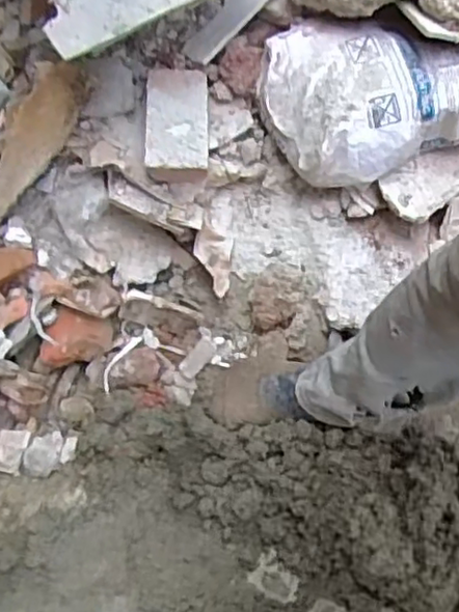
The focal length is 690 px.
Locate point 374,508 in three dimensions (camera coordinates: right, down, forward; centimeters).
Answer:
(17.9, 24.7, 85.7)

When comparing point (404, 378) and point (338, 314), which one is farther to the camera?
point (338, 314)

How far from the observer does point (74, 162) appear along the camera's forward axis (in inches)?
37.78

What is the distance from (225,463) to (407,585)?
0.280 meters

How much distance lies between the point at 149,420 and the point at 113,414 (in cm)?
4.7

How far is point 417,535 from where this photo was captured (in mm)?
835

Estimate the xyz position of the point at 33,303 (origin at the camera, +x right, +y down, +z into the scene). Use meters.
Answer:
(-0.263, -0.006, 0.959)

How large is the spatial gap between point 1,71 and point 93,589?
70.9 centimetres

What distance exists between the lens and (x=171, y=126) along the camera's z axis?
0.911 m

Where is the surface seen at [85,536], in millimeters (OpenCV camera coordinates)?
(-181, 292, 932)

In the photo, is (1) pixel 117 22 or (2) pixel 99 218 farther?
(2) pixel 99 218

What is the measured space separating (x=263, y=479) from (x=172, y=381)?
0.188m

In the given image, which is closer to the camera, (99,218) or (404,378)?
(404,378)

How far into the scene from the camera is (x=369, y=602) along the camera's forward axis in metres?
0.811

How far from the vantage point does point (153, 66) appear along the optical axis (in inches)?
38.30

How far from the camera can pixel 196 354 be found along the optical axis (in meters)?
0.993

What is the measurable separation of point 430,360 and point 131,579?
18.44 inches

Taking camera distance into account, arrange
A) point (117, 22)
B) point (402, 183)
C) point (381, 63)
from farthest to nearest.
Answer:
point (402, 183) > point (381, 63) > point (117, 22)

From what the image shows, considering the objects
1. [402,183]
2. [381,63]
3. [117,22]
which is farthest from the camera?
[402,183]

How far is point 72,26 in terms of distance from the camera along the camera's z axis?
80.5cm

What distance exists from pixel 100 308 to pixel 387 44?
535 mm

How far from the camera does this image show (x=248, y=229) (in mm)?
1007

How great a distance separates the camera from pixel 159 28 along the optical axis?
0.982 meters
